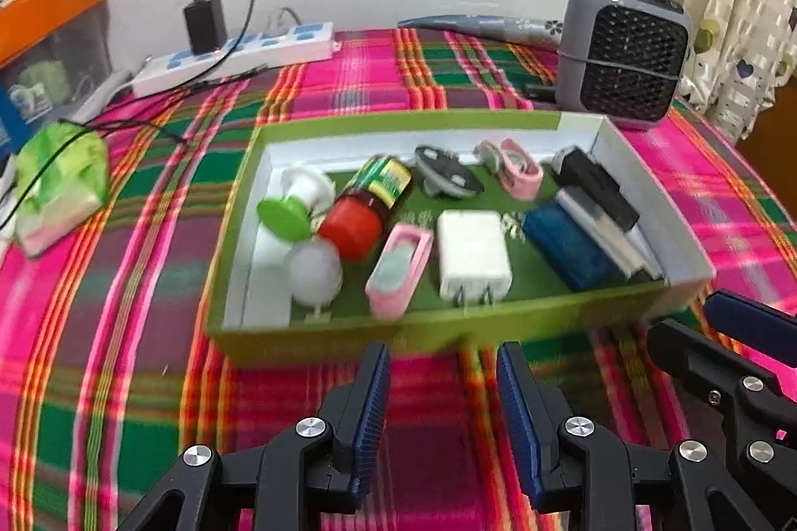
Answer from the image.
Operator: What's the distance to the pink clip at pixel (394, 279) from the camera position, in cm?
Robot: Depth: 16 cm.
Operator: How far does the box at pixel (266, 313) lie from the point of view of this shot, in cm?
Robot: 17 cm or so.
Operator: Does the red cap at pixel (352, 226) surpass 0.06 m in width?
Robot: nope
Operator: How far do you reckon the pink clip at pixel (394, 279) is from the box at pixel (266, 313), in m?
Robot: approx 0.07 m
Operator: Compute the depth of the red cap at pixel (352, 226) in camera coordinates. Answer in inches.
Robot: It's about 7 in away.
